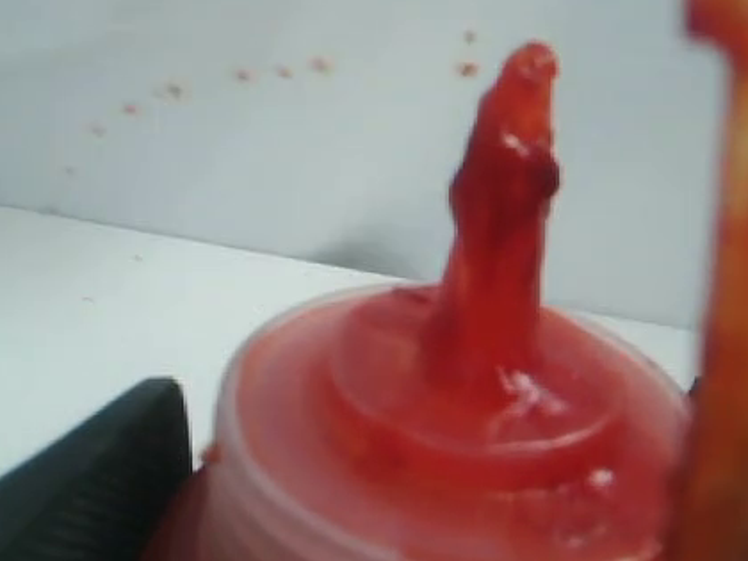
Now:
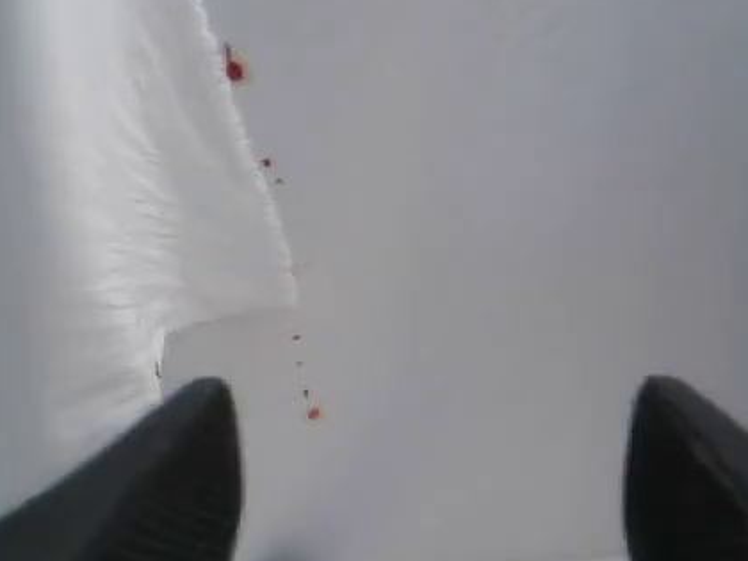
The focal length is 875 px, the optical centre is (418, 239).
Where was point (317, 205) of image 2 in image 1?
out of view
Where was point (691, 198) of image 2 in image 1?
out of view
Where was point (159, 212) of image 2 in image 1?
out of view
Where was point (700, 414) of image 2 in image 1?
on the gripper
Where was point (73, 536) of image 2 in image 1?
on the gripper
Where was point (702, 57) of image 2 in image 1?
out of view
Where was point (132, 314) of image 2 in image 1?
out of view
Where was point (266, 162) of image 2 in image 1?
out of view
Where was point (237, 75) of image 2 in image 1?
out of view
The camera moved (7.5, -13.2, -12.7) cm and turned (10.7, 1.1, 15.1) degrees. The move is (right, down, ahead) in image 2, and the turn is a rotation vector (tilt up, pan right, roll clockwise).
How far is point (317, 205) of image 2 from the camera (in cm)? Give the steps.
Same point in image 1: out of view, so can't triangulate
Estimated depth ≈ 55.5 cm
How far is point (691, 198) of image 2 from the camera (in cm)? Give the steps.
Same point in image 1: out of view, so can't triangulate
Estimated depth ≈ 54.7 cm
